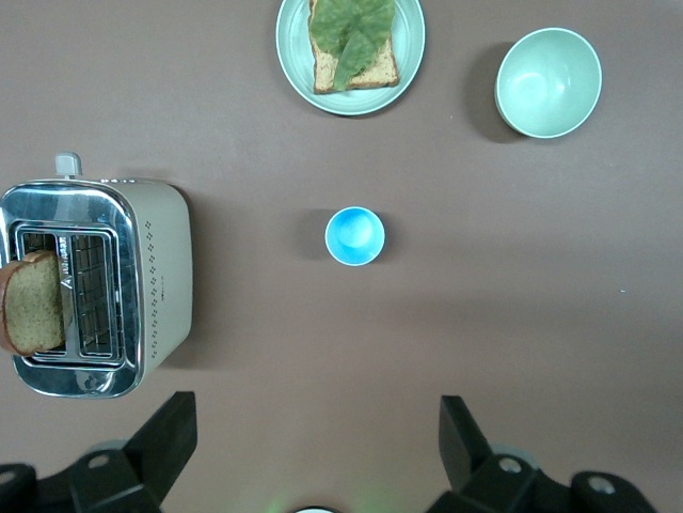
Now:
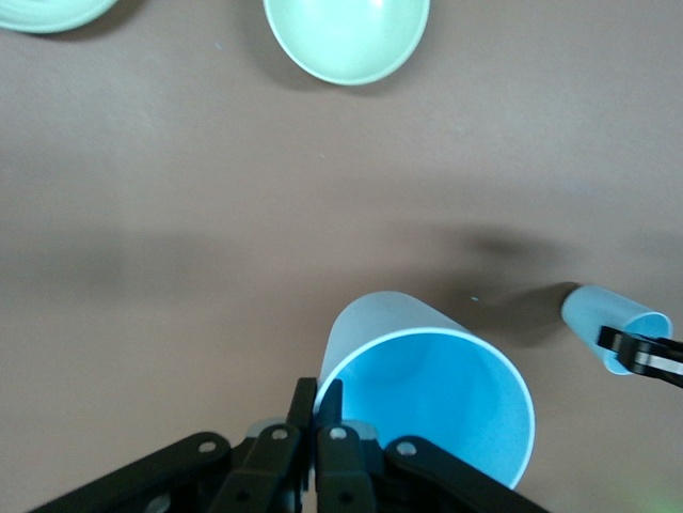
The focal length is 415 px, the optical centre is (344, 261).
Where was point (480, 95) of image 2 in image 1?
[627, 140]
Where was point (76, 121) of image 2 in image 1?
[358, 165]
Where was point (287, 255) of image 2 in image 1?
[484, 254]
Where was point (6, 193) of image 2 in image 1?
[311, 211]
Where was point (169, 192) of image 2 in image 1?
[410, 210]
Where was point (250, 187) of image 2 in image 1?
[463, 206]
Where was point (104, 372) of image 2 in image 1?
[351, 336]
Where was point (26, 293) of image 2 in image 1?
[311, 277]
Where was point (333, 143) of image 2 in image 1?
[521, 176]
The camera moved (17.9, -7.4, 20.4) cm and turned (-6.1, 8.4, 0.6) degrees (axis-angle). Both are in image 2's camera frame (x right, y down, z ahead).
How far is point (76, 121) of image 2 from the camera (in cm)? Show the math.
Same point in image 1: (358, 165)
Lens distortion: small
With the camera's turn undone = (358, 165) rotated by (6.1, -8.4, -0.6) degrees = (295, 116)
Parallax in x = 295 - 76 = 219 px
Pixels from centre = 295 - 344 = -49 px
Depth = (focal length * move right - pixels from centre * move ahead) / parallax = (415 * 17.9 - (-49) * 20.4) / 219 = (7428.5 - (-999.6)) / 219 = 8428.1 / 219 = 38.5 cm
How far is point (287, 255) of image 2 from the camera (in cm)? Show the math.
Same point in image 1: (484, 254)
Lens distortion: small
With the camera's turn undone = (484, 254) rotated by (6.1, -8.4, -0.6) degrees = (419, 209)
Parallax in x = 419 - 287 = 132 px
Pixels from centre = 419 - 344 = 75 px
Depth = (focal length * move right - pixels from centre * move ahead) / parallax = (415 * 17.9 - 75 * 20.4) / 132 = (7428.5 - 1530) / 132 = 5898.5 / 132 = 44.7 cm
